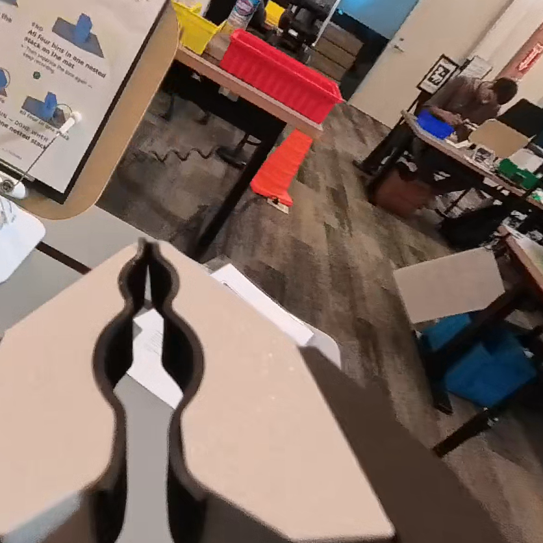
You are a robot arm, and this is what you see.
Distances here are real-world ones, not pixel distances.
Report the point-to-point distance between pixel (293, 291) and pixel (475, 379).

3.0ft.

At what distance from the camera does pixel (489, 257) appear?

8.9ft.

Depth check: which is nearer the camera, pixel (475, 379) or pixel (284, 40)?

Pixel (284, 40).

